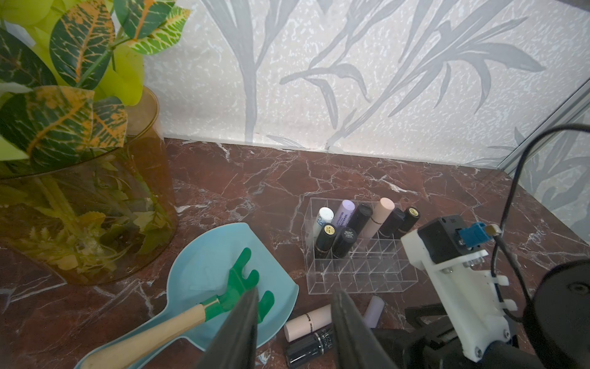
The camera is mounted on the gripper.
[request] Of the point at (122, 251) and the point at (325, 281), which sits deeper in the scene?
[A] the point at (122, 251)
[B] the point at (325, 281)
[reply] B
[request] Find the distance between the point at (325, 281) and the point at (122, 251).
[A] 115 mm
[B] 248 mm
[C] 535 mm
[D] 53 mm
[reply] B
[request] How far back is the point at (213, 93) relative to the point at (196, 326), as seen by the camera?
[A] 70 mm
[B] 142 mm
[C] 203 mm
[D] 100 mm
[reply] C
